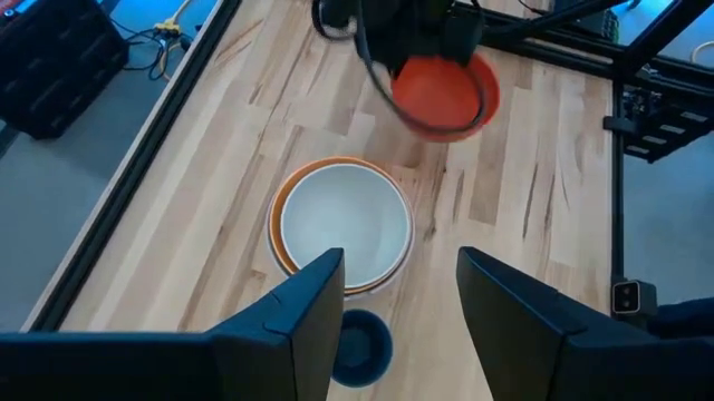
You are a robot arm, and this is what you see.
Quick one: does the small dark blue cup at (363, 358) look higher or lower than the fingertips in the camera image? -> lower
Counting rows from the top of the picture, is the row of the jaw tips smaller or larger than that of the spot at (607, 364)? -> smaller
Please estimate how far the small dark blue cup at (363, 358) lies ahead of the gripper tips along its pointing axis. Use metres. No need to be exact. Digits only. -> 0.22
